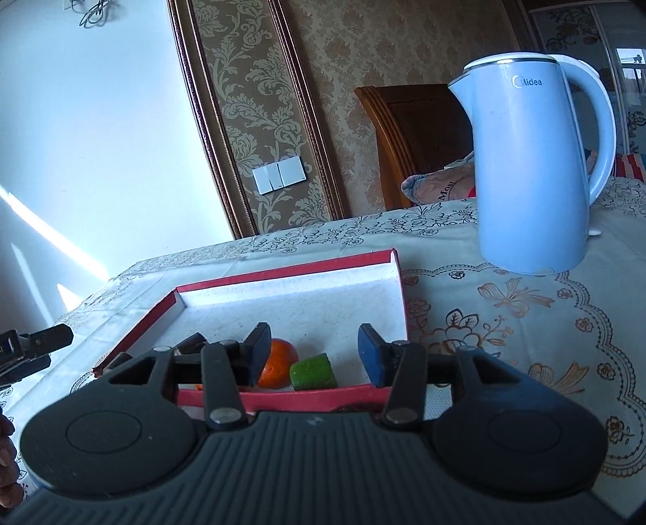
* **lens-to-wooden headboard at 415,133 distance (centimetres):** 111.2
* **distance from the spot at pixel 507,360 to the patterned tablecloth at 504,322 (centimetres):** 4.4
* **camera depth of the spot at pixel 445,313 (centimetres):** 25.3
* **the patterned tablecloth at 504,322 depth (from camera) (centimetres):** 21.2
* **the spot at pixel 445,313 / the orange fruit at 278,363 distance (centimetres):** 15.4
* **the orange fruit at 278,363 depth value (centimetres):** 21.5
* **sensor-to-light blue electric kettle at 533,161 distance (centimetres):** 22.4
